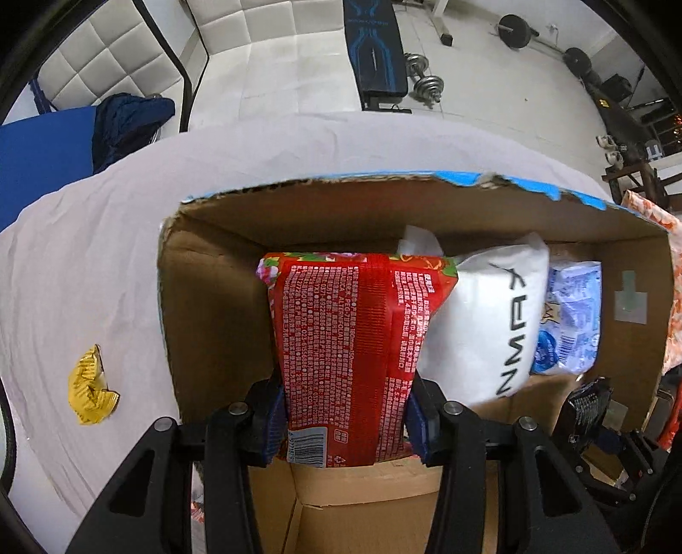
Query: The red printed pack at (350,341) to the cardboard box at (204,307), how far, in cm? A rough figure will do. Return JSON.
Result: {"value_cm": 6}
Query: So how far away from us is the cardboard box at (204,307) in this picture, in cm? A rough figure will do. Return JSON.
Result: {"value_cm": 9}
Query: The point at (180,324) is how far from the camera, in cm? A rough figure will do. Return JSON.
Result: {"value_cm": 8}
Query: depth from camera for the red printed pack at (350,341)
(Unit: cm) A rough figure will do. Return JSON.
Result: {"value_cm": 8}
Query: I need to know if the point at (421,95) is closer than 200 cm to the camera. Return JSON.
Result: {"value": true}
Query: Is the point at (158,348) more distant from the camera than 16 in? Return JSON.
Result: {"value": false}
